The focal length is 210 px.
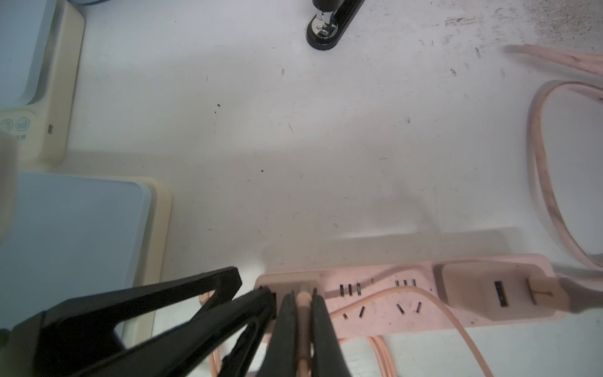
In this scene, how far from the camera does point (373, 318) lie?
145 millimetres

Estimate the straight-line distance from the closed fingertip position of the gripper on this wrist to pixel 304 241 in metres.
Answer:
0.084

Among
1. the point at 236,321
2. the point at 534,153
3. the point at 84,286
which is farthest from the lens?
the point at 534,153

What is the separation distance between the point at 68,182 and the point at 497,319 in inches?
10.87

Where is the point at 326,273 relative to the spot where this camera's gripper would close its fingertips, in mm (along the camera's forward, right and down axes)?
(55, 16, 6)

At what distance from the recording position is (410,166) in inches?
7.64

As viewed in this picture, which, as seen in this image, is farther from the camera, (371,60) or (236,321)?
(371,60)

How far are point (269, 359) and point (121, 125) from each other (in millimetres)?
229

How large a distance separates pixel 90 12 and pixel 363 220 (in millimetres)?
334

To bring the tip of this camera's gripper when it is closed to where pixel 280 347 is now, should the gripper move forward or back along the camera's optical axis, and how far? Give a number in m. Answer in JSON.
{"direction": "back", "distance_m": 0.029}

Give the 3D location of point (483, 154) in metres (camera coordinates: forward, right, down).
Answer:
(0.198, 0.169, -0.029)

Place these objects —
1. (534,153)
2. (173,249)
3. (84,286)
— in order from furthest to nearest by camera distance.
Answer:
1. (534,153)
2. (173,249)
3. (84,286)

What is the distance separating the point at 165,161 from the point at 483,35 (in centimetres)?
34.1

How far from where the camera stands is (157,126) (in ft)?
0.641

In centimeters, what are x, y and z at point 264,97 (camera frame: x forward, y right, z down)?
(20.3, -3.7, -8.0)

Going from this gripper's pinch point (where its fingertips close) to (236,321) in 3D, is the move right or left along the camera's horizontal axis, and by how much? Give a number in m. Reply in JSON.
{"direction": "left", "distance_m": 0.028}

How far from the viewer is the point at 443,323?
0.476 feet

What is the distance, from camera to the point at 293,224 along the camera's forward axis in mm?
182

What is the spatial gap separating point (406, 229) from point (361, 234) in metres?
0.039

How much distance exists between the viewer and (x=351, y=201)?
0.612ft

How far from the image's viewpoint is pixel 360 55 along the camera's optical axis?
0.704 feet

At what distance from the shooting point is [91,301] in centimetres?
8.8

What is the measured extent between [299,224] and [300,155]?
2.27 inches

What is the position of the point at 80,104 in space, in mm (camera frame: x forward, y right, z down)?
(197, -208, -72)

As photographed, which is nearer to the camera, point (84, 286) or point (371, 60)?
point (84, 286)

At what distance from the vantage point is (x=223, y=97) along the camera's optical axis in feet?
0.663

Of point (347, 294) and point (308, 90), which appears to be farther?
point (308, 90)
